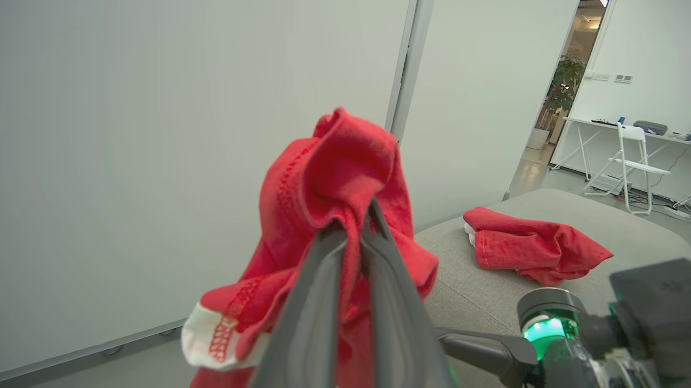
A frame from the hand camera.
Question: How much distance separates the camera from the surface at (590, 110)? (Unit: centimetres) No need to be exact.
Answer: Its depth is about 299 centimetres.

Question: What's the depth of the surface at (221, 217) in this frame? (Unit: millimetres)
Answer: About 545 millimetres.

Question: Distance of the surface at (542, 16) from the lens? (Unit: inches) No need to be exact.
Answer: The camera is 38 inches from the surface at (542, 16).

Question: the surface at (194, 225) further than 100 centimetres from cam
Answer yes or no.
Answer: no

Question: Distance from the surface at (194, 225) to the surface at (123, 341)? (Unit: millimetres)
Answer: I'd say 287 millimetres.

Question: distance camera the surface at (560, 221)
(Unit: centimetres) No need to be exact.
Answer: It's 70 centimetres away.

